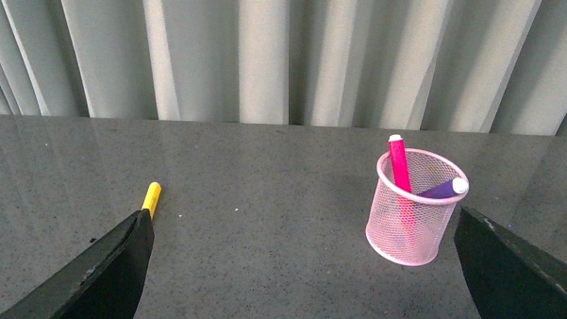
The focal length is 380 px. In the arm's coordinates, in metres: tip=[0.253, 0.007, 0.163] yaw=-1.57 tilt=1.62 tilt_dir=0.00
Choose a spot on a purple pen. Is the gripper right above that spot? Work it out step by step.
Purple pen: at (457, 186)
Spot straight below the gripper: below the image
Gap right in the image ≈ 0.186 m
Gap up in the image ≈ 0.230 m
Image right, in the arm's axes = (cos(yaw), sin(yaw)) = (cos(-1.57), sin(-1.57)) = (0.001, -1.000)
Image up, in the arm's axes = (-sin(yaw), cos(yaw)) = (1.000, 0.001)
Move = gap right × image right + gap up × image up = 0.186 × (0.001, -1.000) + 0.230 × (1.000, 0.001) = (0.230, -0.186) m
New position = tip + move = (0.253, 0.007) + (0.230, -0.186) = (0.483, -0.179) m
Length of the move = √(0.230² + (-0.186)²) = 0.296 m
Lined up (within 0.02 m)? 0.296 ≥ 0.02, so no
